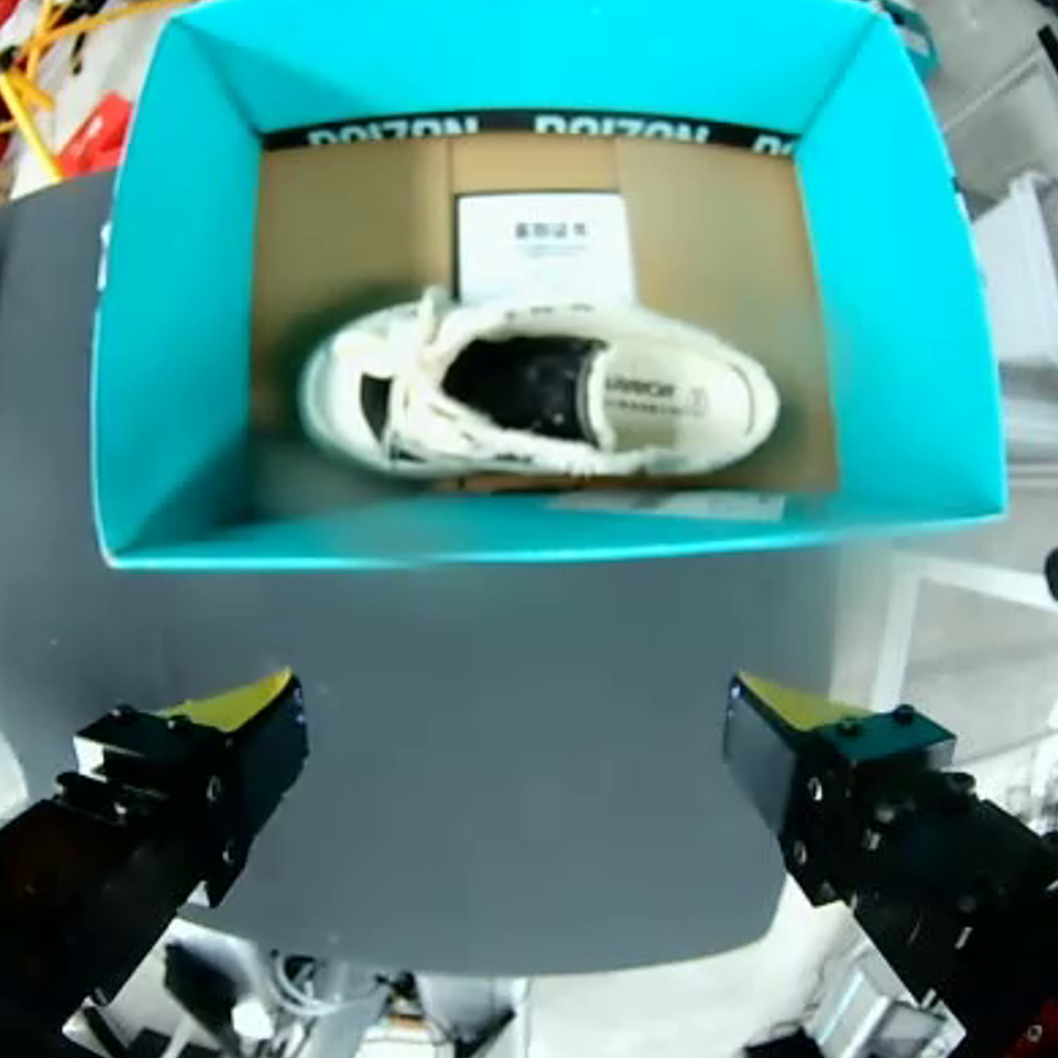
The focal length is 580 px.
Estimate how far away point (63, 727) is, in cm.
34.8
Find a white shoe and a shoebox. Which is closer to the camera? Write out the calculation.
White shoe: pixel (425, 390), depth ≈ 26.3 cm
Shoebox: pixel (305, 159), depth ≈ 33.5 cm
Depths: 26.3 < 33.5
Answer: white shoe
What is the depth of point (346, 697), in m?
0.35
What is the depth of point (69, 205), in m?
0.34
